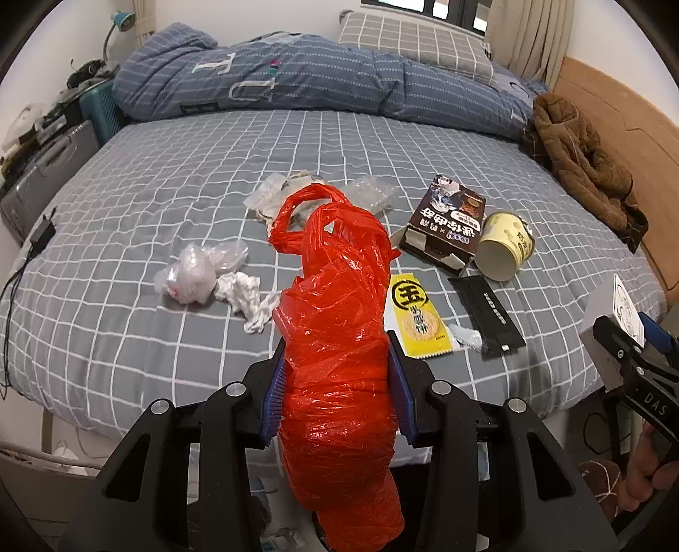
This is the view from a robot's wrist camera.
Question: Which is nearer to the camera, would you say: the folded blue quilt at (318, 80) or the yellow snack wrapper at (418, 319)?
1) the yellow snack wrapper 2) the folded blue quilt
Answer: 1

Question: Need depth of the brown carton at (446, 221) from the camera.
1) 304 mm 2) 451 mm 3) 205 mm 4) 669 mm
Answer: 1

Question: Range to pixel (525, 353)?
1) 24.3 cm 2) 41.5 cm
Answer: 1

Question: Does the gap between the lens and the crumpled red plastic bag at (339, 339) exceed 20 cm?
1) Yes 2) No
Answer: 2

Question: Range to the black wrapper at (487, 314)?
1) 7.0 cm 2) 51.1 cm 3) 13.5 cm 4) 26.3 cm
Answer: 4

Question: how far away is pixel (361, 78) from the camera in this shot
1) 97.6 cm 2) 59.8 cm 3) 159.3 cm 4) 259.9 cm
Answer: 2

